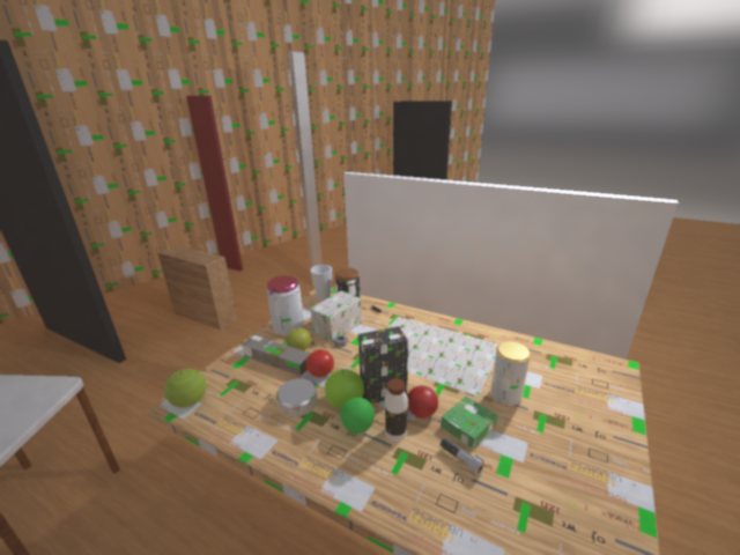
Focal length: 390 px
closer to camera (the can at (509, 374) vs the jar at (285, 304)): The can
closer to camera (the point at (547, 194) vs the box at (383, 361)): The box at (383, 361)
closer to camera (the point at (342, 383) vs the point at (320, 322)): The point at (342, 383)
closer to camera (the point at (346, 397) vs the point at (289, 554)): The point at (346, 397)
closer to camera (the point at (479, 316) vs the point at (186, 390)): The point at (186, 390)
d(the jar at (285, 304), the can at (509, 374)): 56.7 centimetres
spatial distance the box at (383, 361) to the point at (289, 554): 92.3 centimetres
